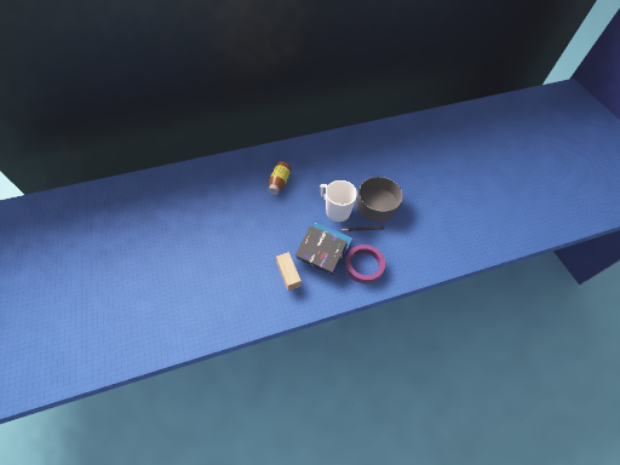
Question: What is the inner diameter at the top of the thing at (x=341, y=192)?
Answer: 7.7 cm.

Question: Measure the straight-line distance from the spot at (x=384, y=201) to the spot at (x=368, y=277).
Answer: 25.8 cm.

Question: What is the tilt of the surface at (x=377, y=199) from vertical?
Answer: 90 degrees.

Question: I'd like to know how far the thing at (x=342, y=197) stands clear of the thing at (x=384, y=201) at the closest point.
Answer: 1.6 cm.

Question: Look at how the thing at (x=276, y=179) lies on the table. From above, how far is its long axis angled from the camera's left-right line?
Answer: 73 degrees.

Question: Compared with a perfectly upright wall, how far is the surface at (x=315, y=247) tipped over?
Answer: 73 degrees.

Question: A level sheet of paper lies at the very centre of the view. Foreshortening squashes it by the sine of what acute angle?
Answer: 58 degrees.

